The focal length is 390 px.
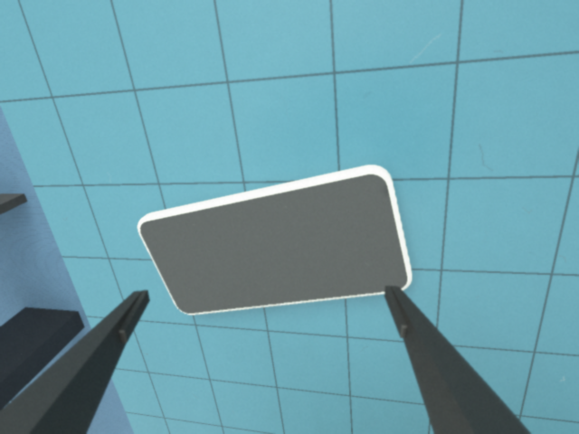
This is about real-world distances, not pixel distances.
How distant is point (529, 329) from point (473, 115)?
0.416ft

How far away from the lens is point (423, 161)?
18.8 cm

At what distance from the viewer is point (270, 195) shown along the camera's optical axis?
0.673ft

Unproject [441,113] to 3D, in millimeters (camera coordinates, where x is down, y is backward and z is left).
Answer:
(-47, -176, -70)

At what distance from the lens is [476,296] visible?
21.3 cm

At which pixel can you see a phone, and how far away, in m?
[282, 244], 0.217 m

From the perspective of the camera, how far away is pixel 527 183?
18.1 cm

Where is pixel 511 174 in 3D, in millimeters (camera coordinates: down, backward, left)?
(-20, -181, -104)

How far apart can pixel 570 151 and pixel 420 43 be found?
8.2 centimetres

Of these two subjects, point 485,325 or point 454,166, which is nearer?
point 454,166

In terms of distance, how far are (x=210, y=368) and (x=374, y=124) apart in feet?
0.702

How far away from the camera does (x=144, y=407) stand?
329mm

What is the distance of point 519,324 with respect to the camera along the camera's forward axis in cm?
21.5

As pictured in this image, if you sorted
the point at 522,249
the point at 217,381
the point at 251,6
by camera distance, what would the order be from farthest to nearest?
the point at 217,381, the point at 522,249, the point at 251,6

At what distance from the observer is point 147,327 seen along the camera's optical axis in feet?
0.933

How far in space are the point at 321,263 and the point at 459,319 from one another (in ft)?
0.284

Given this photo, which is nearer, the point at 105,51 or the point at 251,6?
the point at 251,6

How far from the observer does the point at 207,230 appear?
8.81 inches
